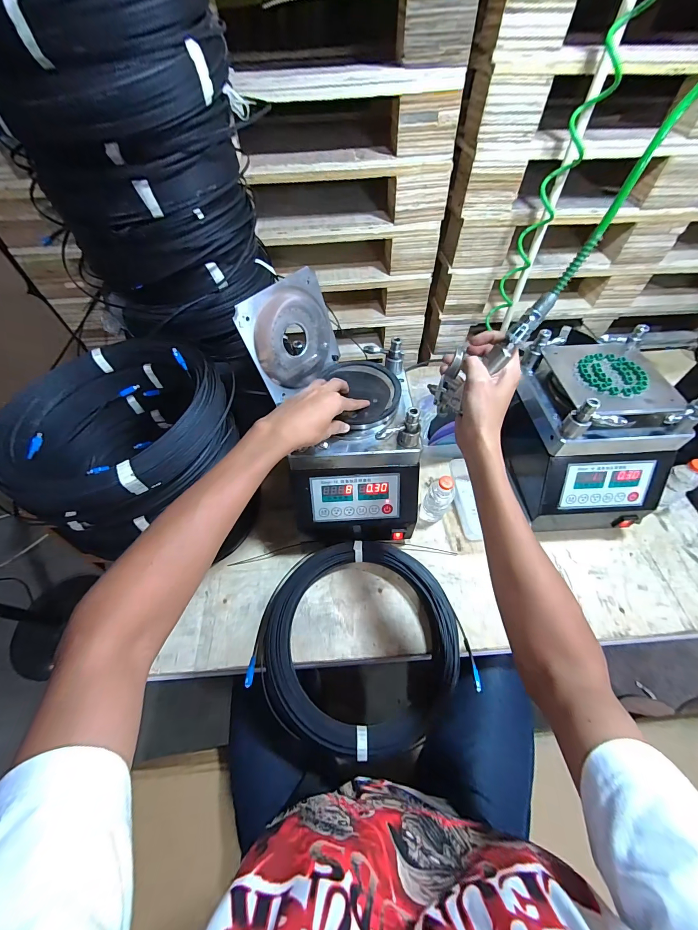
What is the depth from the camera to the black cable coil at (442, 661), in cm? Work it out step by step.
Edges: (358, 540), (358, 764)
Physical size across the view: about 38.0 cm
Apparent size = 764 - 540 = 224 px
Focal length: about 330 px
Distance = focal length * physical size / apparent size = 330 * 38.0 / 224 = 56.0 cm
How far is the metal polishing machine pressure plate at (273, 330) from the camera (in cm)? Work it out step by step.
Edges: (270, 286), (317, 379)
Physical size across the view: about 17.5 cm
Apparent size = sqrt((317 - 270)^2 + (379 - 286)^2) = 104 px
Distance = focal length * physical size / apparent size = 330 * 17.5 / 104 = 55.5 cm
